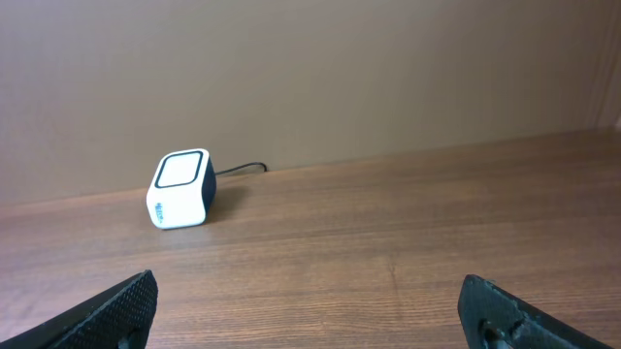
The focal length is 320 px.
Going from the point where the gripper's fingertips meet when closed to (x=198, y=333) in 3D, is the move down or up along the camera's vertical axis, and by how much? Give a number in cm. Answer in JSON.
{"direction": "down", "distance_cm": 12.5}

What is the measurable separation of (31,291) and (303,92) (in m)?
0.498

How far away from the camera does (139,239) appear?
1.599 feet

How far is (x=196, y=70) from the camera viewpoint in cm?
56.3

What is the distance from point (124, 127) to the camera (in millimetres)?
613

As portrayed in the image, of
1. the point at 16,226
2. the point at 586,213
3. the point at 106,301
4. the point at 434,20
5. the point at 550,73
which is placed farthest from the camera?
the point at 16,226

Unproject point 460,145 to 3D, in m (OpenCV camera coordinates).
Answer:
(0.300, -0.054, 0.616)

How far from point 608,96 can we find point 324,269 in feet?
2.047

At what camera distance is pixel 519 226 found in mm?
381

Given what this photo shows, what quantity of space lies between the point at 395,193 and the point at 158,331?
364mm

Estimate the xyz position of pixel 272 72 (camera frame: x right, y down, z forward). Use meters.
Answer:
(-0.063, -0.181, 0.563)

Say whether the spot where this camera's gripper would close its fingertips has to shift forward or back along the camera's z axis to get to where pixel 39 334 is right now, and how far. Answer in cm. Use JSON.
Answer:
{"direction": "back", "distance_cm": 3.6}

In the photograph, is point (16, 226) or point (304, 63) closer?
point (304, 63)

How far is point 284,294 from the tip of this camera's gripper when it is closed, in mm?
265

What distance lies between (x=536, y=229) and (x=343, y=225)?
231 mm

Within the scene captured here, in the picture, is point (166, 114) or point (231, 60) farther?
point (166, 114)

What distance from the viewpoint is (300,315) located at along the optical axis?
312 mm

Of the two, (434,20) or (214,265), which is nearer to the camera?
(214,265)

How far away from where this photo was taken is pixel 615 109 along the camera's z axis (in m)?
0.581

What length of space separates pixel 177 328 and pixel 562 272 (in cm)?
39.2

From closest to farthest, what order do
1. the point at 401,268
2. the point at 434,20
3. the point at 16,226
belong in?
1. the point at 401,268
2. the point at 434,20
3. the point at 16,226

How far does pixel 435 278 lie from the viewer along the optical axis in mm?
327

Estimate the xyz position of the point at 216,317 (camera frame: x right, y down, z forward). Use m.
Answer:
(-0.095, 0.150, 0.326)

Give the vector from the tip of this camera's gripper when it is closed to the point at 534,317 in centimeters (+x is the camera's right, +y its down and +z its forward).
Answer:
(4.8, -0.4, -2.8)

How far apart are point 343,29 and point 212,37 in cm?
22.5

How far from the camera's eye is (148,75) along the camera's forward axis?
568 millimetres

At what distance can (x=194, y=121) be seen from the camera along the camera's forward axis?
0.607 meters
